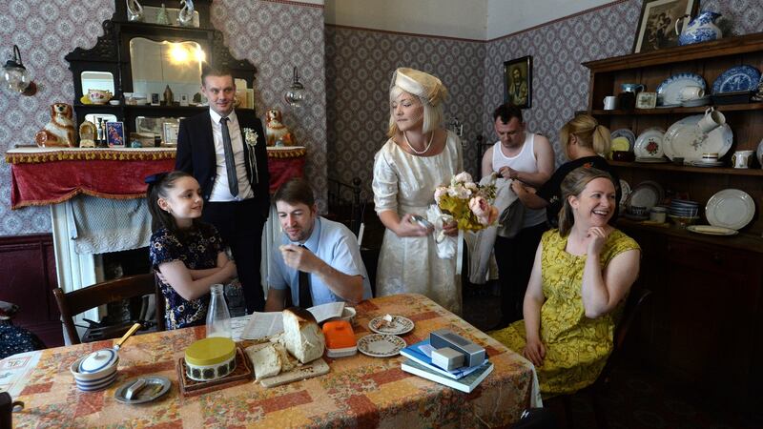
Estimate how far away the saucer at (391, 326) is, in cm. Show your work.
Edge pixels: (368, 322), (414, 327)
True span ≈ 15.8 cm
Span in the image = √((414 - 368)² + (327 - 322)²) = 46 px
Focal length ≈ 460 px
Depth = focal length · true span / span in the image = 460 · 15.8 / 46 = 158.0 cm
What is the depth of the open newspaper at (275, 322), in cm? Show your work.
Edge pixels: (243, 328), (342, 314)
True span ≈ 34.2 cm
Span in the image = √((342 - 243)² + (328 - 314)²) = 100 px
Depth = focal length · true span / span in the image = 460 · 34.2 / 100 = 157.3 cm
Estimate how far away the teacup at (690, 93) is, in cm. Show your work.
Edge pixels: (680, 94), (704, 91)
True span ≈ 16.3 cm
Span in the image = √((704 - 680)² + (94 - 91)²) = 24 px
Depth = focal length · true span / span in the image = 460 · 16.3 / 24 = 312.4 cm
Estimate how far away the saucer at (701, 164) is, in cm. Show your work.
Edge pixels: (685, 162), (721, 165)
True span ≈ 22.5 cm
Span in the image = √((721 - 685)² + (165 - 162)²) = 36 px
Depth = focal length · true span / span in the image = 460 · 22.5 / 36 = 287.5 cm
